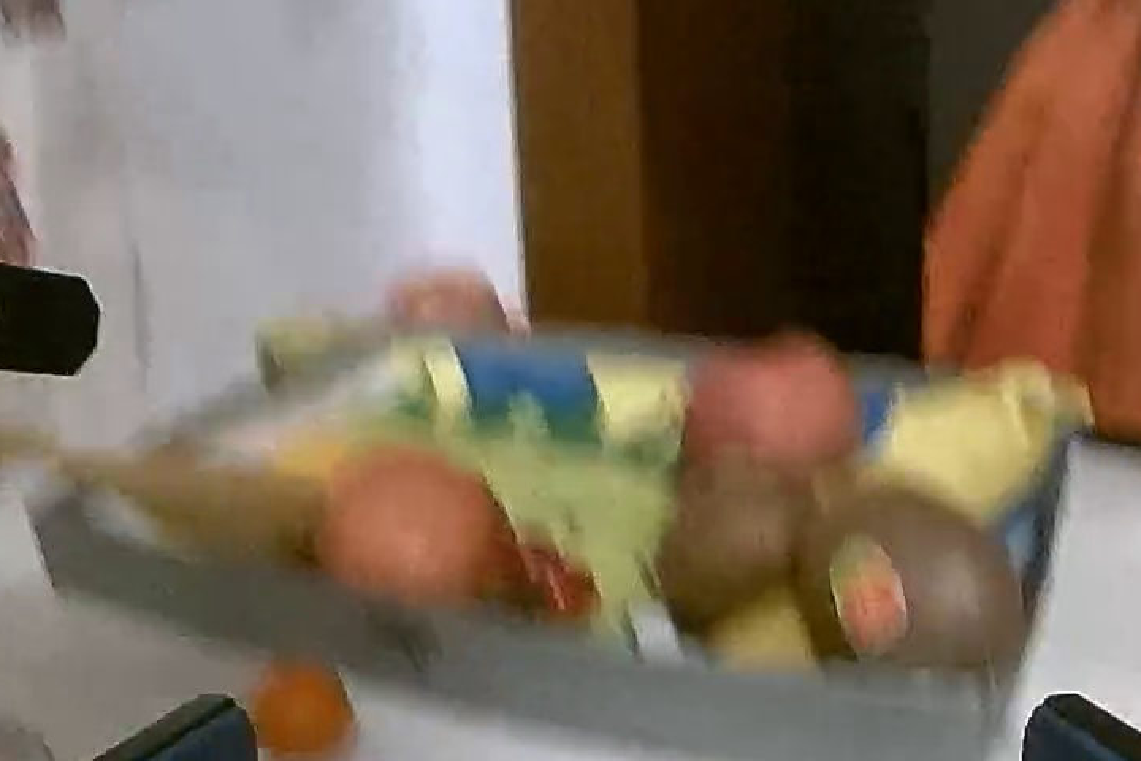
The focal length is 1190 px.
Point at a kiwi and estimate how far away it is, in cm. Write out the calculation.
Pixel: (904, 584)
Edges: (909, 670), (916, 492)
Size in the image = sqrt((916 - 909)^2 + (670 - 492)^2) = 178 px
Actual size ≈ 4.5 cm
Distance = focal length * actual size / size in the image = 1190 * 4.5 / 178 = 30.1 cm
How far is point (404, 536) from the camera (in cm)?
34.7
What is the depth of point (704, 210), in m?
0.70
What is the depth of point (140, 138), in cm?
50.8
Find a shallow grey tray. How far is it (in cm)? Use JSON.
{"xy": [842, 718], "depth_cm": 28.9}
